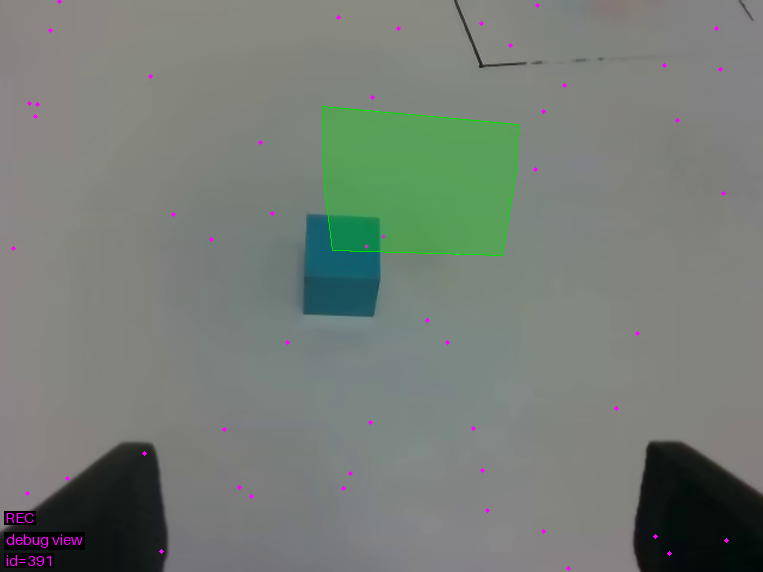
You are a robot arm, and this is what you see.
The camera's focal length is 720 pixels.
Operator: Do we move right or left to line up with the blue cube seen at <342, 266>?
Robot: Left
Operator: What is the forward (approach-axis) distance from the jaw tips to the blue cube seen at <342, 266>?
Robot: 23.7 cm
